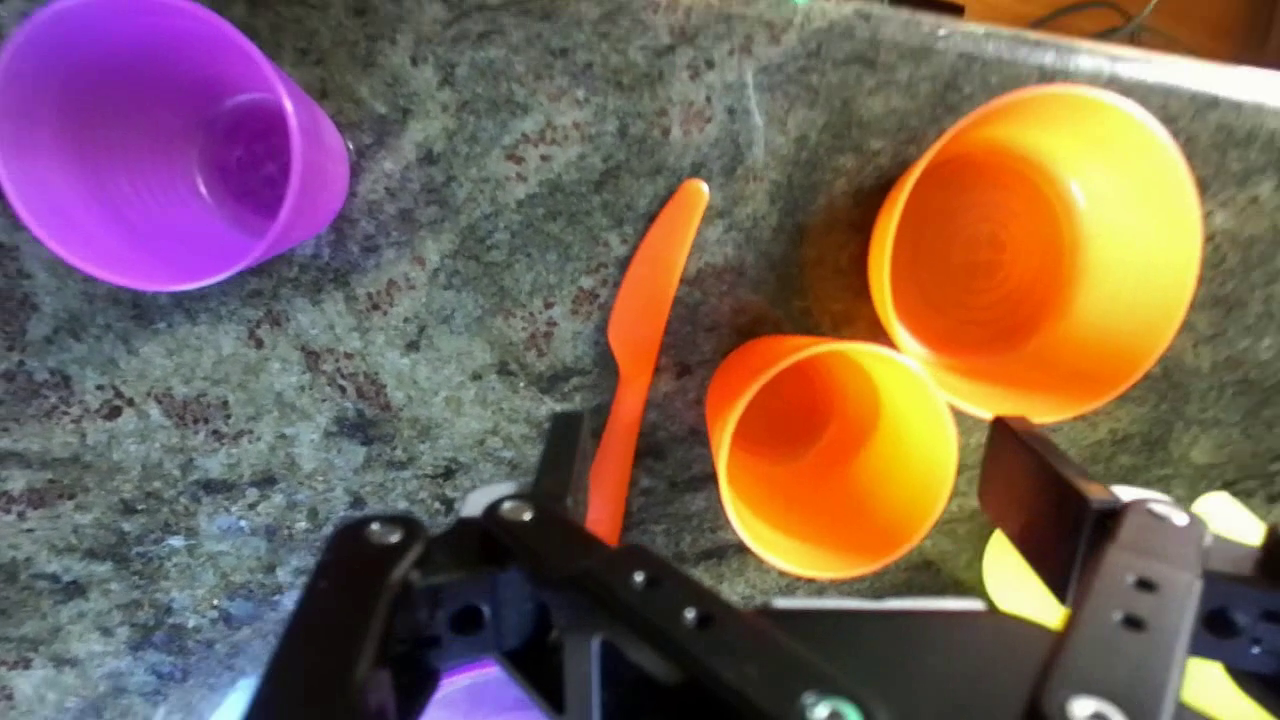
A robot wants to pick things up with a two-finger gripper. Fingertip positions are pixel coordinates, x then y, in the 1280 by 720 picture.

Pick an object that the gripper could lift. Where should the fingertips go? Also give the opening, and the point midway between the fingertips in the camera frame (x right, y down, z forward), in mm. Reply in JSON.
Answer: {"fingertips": [[707, 498], [865, 329]], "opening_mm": 90, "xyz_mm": [55, 20, 287]}

